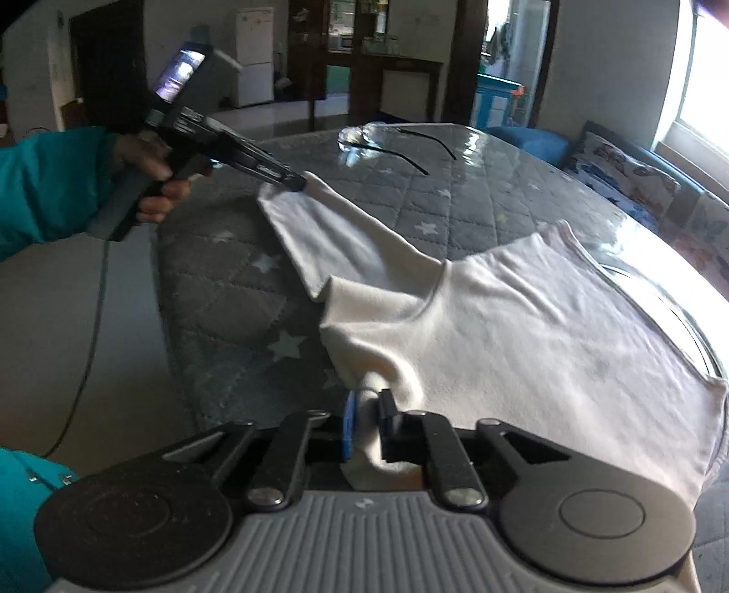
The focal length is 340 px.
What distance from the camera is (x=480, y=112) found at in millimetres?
2877

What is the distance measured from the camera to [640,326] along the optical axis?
0.251m

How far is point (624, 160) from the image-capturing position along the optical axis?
1.228 metres

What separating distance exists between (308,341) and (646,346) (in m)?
0.300

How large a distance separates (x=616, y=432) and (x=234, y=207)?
0.400 metres

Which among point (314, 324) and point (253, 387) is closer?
point (253, 387)

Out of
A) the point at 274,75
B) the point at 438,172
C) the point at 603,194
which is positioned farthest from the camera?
the point at 274,75

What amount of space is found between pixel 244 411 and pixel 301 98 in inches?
183.12

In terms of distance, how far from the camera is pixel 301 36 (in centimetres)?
340.6

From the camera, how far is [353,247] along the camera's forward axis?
284 mm

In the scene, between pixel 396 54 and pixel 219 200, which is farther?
pixel 396 54

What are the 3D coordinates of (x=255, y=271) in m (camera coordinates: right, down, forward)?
(-0.086, -0.035, 0.260)

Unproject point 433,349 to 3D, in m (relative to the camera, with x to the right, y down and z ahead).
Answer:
(0.044, 0.022, 0.212)

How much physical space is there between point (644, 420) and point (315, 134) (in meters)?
0.614

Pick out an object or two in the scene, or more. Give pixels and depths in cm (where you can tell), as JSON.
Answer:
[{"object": "teal sleeve", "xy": [49, 182]}, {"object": "garment", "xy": [523, 319], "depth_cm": 24.2}]

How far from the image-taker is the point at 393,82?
261.1 centimetres

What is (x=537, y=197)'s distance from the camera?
0.427 m

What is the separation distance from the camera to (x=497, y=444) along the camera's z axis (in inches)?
3.06
